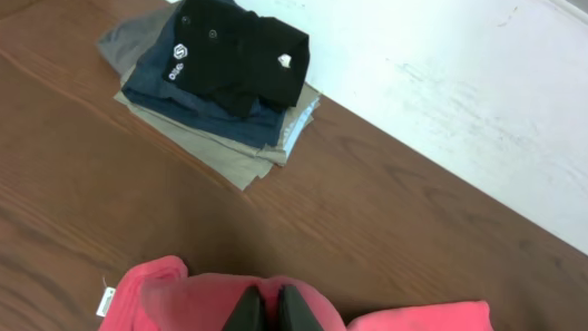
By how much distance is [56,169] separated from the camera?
46.0 centimetres

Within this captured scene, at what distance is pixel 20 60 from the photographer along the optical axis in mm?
533

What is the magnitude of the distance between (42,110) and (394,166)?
628 millimetres

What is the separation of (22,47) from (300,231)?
0.528 m

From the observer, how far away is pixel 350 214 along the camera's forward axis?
629mm

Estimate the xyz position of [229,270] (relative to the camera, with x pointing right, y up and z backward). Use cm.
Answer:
(-8.7, -14.2, -48.2)

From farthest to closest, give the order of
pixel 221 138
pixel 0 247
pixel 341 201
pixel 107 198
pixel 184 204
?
pixel 341 201
pixel 221 138
pixel 184 204
pixel 107 198
pixel 0 247

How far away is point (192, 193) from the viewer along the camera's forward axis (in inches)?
20.67

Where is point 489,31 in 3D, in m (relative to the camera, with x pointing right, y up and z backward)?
(0.323, 0.221, -0.621)

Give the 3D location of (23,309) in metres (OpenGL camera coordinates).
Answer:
(-0.288, -0.153, -0.361)

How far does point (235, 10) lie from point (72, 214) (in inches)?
15.96

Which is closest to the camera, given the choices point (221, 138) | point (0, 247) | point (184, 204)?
point (0, 247)

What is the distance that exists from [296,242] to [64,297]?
313mm

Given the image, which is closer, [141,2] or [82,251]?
[82,251]

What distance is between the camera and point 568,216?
0.799 meters

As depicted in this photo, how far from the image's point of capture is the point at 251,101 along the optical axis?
1.886 feet

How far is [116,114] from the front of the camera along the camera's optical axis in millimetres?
550

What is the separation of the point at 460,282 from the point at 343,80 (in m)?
0.440

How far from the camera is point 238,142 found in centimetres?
58.2

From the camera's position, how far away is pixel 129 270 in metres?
0.427

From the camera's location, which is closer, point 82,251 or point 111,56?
point 82,251

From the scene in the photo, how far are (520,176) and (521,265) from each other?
0.595ft

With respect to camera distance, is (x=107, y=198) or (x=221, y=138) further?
(x=221, y=138)
